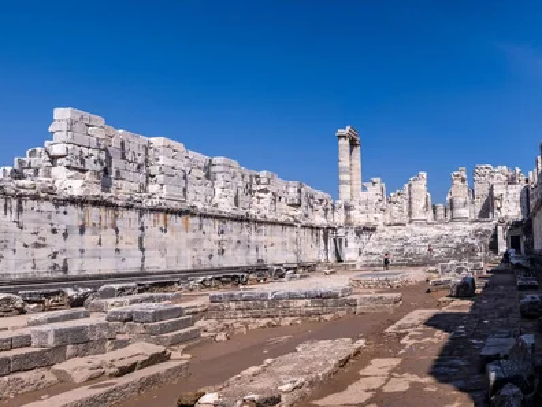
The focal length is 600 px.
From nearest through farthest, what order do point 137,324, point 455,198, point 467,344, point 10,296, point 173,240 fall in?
point 467,344
point 137,324
point 10,296
point 173,240
point 455,198

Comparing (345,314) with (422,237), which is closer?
(345,314)

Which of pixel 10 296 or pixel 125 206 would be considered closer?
pixel 10 296

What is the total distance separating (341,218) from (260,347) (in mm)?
25425

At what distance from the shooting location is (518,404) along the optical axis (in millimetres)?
3950

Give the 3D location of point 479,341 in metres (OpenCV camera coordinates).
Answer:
(2.68, 1.77, 7.58)

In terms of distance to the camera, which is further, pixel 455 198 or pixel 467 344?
pixel 455 198

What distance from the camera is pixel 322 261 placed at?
29.1 metres

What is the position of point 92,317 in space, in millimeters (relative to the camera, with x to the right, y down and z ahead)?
(-2917, 1863, 10106)

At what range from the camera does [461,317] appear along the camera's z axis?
400 inches

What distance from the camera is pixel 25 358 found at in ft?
22.6

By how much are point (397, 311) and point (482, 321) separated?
288 centimetres

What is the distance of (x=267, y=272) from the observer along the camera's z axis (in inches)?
868

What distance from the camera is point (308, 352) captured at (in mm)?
7251

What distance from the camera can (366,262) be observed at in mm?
31426

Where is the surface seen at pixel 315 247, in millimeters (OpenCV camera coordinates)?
(2069, 2029, 27862)

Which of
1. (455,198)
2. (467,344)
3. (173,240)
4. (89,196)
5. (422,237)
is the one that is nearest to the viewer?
(467,344)

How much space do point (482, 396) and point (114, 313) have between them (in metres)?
6.13

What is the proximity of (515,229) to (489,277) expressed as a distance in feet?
48.1

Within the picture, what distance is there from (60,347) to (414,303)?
8.29 metres

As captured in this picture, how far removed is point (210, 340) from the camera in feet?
32.8

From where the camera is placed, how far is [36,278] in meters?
12.5

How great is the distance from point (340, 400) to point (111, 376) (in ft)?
8.36
